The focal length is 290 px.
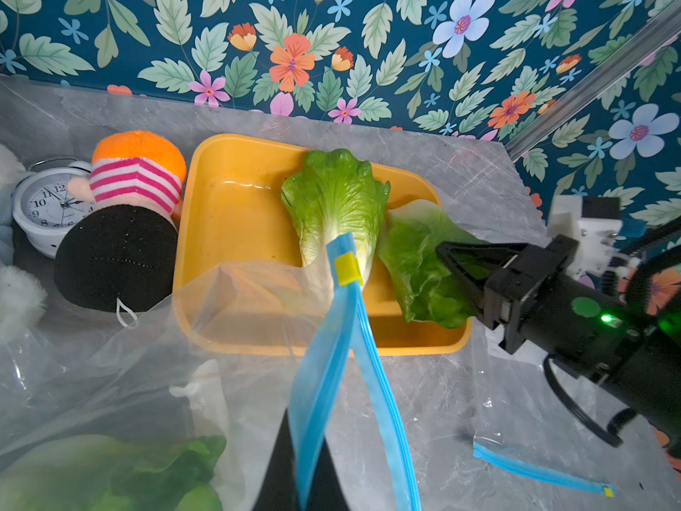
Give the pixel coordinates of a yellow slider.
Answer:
(347, 269)

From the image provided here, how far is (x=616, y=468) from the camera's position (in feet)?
1.570

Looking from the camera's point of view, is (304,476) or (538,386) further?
(538,386)

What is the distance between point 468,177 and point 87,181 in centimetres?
64.3

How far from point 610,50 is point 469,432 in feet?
2.209

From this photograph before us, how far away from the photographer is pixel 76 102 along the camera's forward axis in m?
0.347

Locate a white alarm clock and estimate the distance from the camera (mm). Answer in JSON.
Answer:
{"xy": [43, 203], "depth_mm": 252}

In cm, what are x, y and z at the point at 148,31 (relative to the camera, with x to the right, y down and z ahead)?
(-25.2, -27.6, 34.6)

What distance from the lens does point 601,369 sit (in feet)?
0.677

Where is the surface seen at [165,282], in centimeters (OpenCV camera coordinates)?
(-16.4, 2.3, 24.7)

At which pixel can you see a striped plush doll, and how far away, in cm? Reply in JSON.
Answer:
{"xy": [133, 177], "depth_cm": 25.1}

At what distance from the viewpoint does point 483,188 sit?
0.637 m

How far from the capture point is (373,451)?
33.7 centimetres

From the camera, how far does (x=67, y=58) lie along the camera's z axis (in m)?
0.340

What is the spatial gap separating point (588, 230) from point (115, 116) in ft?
1.803

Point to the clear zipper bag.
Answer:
[122, 367]

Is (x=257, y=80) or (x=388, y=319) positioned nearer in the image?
(x=388, y=319)

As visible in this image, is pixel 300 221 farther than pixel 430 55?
No

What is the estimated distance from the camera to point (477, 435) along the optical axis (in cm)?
40.0

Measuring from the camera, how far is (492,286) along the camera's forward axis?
0.236 metres

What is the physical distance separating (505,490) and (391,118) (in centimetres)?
58.1
